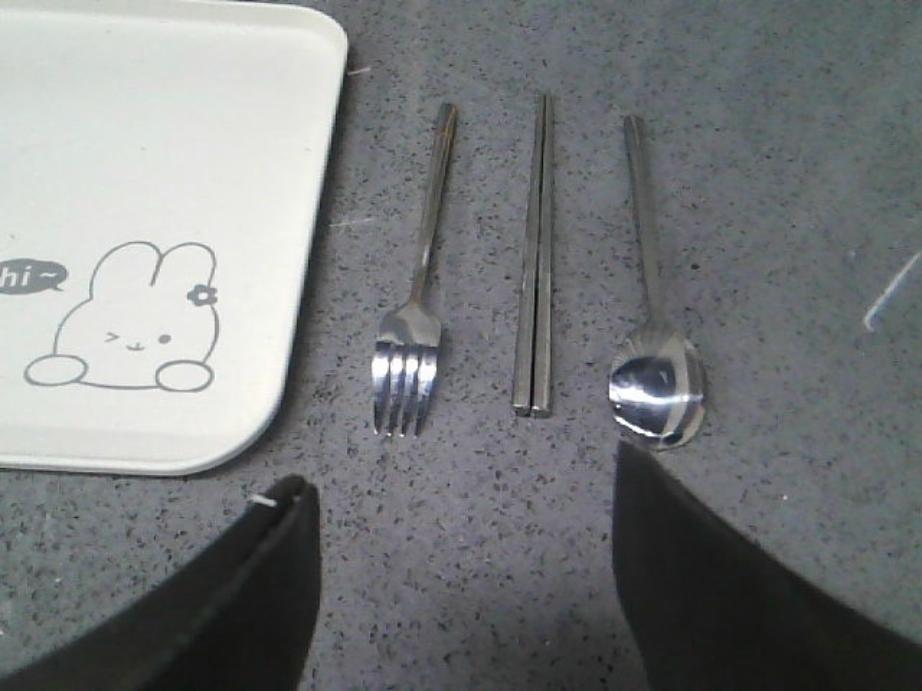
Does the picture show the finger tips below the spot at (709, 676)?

no

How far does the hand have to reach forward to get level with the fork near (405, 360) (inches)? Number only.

6.0

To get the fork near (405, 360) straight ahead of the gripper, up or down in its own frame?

down

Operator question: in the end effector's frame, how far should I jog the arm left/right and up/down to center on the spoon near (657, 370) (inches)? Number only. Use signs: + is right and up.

[2.9, -1.6]

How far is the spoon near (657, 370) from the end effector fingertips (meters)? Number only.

0.175

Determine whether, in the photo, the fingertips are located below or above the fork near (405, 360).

below

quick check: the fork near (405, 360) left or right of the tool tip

left

